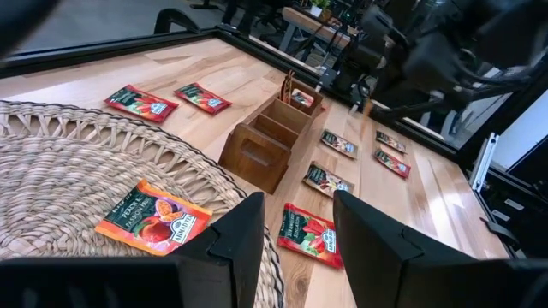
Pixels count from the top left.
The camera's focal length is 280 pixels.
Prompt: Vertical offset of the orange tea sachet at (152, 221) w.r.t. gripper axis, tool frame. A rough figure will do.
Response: Down 8 centimetres

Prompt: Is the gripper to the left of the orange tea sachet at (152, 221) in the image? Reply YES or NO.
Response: NO

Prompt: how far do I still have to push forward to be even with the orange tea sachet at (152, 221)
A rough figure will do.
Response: 10 centimetres

